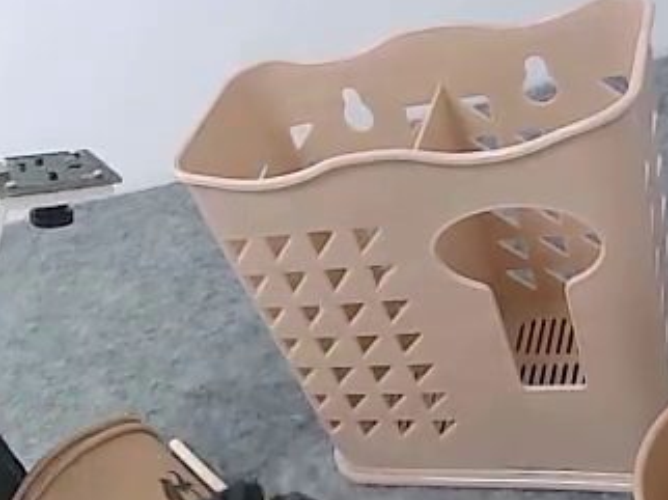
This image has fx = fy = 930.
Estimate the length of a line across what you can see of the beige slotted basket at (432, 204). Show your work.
Actual span ≈ 16.8 cm
Edge pixels: (407, 37), (458, 484)
Span in the image = √((458 − 407)² + (484 − 37)²) = 450 px
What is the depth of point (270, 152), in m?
0.35
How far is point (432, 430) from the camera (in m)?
0.35
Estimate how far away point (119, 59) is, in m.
0.59
